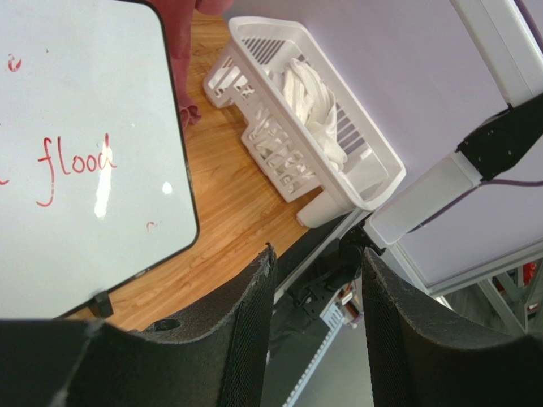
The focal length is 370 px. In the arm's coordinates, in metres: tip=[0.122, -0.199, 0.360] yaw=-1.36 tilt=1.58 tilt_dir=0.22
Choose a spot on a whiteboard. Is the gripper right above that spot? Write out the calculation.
Whiteboard: pixel (75, 201)
Where the gripper would land: (72, 402)
Error right in the picture: about -0.084 m
Error up in the picture: about 0.150 m
Picture right, in the arm's axes = (cos(yaw), sin(yaw)) = (cos(-1.36), sin(-1.36)) = (0.209, -0.978)
Picture up, in the arm's axes = (-sin(yaw), cos(yaw)) = (0.978, 0.209)
Move = error right * picture right + error up * picture up = -0.084 * (0.209, -0.978) + 0.150 * (0.978, 0.209) = (0.129, 0.114) m
New position = tip + move = (0.122, -0.199) + (0.129, 0.114) = (0.251, -0.085) m
Distance to move = sqrt(0.129^2 + 0.114^2) = 0.172 m
Lined up (within 0.02 m)? 0.172 >= 0.02, so no
